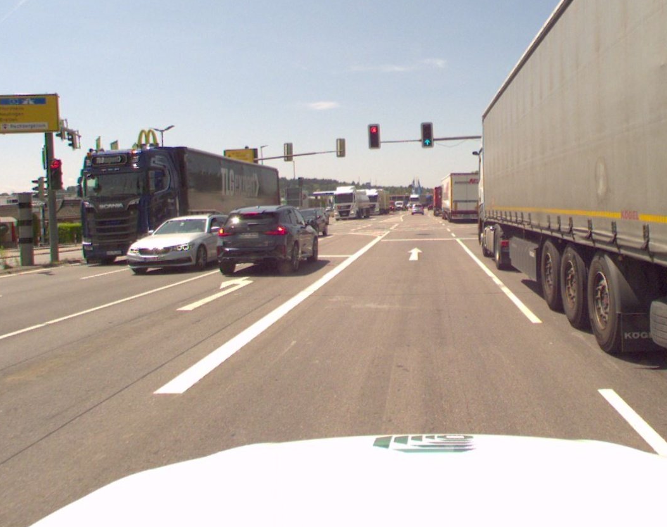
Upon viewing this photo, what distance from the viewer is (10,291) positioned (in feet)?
49.5

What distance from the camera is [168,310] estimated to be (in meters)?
9.86

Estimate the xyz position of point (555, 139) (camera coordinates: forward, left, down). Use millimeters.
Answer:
(7443, -2862, -1557)

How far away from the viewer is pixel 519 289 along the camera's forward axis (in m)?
10.8

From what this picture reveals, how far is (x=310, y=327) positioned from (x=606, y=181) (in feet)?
13.9

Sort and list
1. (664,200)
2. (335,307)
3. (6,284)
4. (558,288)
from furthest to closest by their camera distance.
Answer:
(6,284)
(335,307)
(558,288)
(664,200)

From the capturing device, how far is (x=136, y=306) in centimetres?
1052

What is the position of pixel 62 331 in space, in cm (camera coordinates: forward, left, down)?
(863, 343, 83)

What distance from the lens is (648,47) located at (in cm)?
427

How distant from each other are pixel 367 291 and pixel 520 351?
5252 millimetres

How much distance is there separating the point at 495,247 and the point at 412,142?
19399 millimetres

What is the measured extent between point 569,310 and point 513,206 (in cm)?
361

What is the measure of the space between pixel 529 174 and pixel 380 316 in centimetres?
332

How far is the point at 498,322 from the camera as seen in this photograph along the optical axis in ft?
25.7

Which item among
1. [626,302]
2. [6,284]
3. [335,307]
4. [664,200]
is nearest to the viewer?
[664,200]

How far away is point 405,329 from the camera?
7.72 metres

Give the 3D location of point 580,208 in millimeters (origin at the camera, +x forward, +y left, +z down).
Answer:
(6434, -2733, -581)

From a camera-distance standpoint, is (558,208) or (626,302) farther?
(558,208)

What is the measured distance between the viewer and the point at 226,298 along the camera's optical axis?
1103 centimetres

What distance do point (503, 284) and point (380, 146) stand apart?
22.9m

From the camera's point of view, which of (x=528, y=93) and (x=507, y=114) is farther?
(x=507, y=114)

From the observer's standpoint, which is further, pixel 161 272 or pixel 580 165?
pixel 161 272

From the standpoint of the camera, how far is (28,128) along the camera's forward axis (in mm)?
23733
